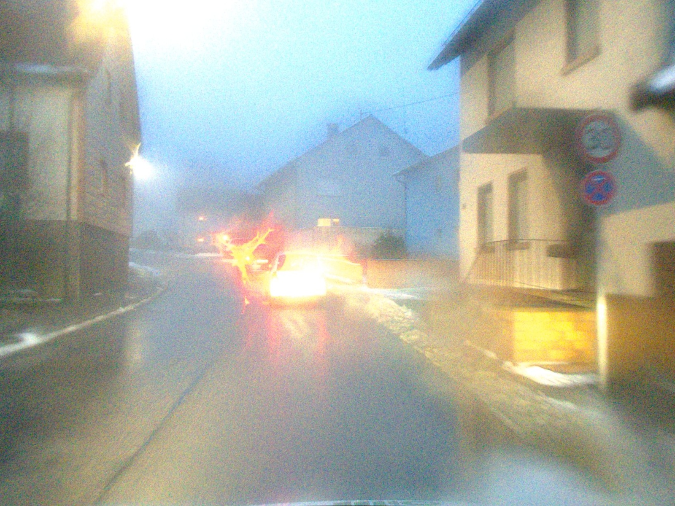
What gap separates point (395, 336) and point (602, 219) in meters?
4.17

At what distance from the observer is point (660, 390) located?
26.3 ft

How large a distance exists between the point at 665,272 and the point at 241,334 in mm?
7278

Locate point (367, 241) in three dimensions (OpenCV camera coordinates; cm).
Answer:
(182, -68, 4107)

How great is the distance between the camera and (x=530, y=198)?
11964 millimetres

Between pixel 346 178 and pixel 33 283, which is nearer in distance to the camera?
pixel 33 283

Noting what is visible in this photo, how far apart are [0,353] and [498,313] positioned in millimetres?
7274

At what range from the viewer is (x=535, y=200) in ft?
38.5

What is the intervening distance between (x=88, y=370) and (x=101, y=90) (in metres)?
13.0

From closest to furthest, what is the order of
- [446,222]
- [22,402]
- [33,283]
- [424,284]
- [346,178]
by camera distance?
[22,402], [33,283], [424,284], [446,222], [346,178]

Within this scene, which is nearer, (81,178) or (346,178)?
(81,178)

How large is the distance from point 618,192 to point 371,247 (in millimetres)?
33252

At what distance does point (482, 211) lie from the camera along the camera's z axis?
14761 millimetres

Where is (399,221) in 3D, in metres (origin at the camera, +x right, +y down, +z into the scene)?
(4.58, -2.22, 50.22)

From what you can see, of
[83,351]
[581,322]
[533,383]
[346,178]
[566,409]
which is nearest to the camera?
[566,409]

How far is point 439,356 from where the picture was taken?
9.99 m

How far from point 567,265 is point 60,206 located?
13256mm

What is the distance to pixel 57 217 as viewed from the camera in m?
18.0

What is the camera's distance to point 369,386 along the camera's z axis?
7835 millimetres

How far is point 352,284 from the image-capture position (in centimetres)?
2581

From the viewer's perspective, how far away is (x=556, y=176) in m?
11.0

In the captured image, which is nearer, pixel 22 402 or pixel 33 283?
pixel 22 402

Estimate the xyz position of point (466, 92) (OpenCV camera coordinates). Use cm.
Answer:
(300, -353, 1570)
